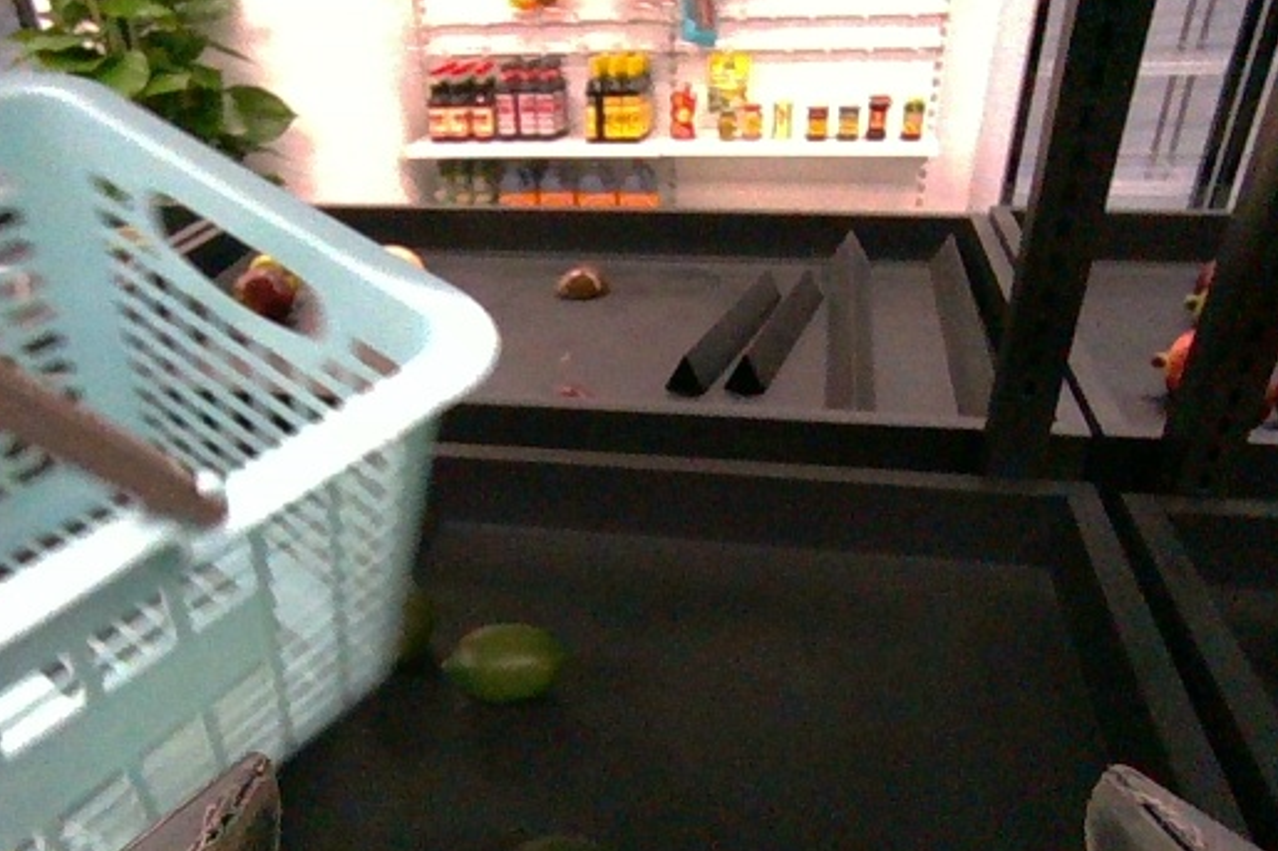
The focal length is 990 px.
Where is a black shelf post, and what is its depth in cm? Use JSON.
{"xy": [1060, 217], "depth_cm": 71.9}
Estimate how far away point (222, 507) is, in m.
0.267
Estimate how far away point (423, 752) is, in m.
0.674
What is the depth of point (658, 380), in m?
1.159
